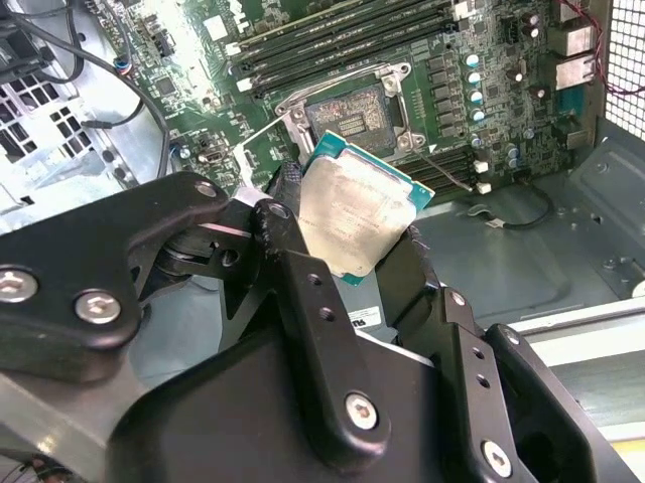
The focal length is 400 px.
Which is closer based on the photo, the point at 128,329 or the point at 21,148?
the point at 128,329

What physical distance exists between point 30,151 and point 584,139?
38.5 cm

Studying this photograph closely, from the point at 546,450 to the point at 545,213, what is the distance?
0.794 feet

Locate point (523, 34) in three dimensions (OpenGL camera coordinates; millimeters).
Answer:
(137, 138, -266)

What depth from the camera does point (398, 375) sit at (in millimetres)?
84

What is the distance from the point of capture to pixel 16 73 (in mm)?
222

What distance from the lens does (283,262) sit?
3.49 inches

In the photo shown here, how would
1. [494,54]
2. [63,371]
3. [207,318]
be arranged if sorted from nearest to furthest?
[63,371], [494,54], [207,318]

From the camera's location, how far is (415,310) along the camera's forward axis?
0.410ft

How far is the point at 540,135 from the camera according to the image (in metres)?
0.31

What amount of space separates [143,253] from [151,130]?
0.918 ft

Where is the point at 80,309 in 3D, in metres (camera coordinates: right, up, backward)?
(-0.035, -0.010, -0.058)

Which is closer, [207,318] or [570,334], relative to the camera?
[570,334]

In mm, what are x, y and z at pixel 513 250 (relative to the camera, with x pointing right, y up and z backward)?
(137, -7, -282)

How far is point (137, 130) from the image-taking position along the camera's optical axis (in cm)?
32.6

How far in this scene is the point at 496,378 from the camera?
8.9 centimetres

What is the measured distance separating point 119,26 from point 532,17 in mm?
270

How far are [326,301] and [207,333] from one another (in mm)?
254

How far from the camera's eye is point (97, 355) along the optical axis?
0.185 feet

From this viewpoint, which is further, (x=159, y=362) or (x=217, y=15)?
(x=159, y=362)

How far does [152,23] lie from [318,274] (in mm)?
263

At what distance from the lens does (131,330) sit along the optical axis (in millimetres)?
61

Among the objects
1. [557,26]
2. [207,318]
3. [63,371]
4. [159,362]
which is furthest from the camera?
[207,318]
